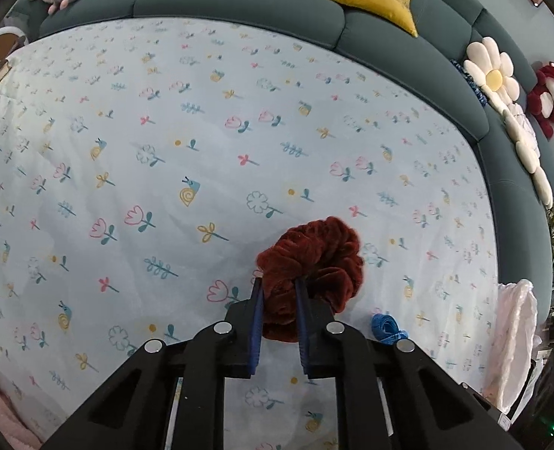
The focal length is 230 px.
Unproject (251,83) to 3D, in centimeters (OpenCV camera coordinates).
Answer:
(-2.6, -14.3, 20.1)

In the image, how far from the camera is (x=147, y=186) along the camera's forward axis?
14.6cm

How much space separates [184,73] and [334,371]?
0.266 metres

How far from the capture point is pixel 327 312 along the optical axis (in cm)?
9.1

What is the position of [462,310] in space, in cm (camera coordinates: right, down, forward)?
(20.7, 9.6, 18.3)

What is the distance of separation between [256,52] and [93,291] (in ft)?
0.960

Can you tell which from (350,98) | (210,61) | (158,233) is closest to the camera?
(158,233)

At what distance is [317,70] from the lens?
0.771 feet

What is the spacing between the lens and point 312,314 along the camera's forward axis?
0.089 m

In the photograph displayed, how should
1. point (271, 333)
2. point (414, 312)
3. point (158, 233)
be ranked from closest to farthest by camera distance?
point (271, 333) < point (158, 233) < point (414, 312)

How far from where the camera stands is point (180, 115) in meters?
0.170

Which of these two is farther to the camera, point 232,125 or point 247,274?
point 232,125

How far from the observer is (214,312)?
134mm

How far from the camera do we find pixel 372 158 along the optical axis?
206mm

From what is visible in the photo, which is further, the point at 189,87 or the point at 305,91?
the point at 305,91

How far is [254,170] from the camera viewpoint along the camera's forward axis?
0.560 feet

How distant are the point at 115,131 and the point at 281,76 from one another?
0.582 ft

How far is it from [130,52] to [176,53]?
69mm

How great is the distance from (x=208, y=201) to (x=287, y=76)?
0.172 meters

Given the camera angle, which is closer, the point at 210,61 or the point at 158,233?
the point at 158,233

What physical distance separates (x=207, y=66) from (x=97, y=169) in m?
0.154

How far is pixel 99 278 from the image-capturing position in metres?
0.118

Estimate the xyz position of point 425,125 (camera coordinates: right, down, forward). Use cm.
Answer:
(21.8, -14.6, 26.3)
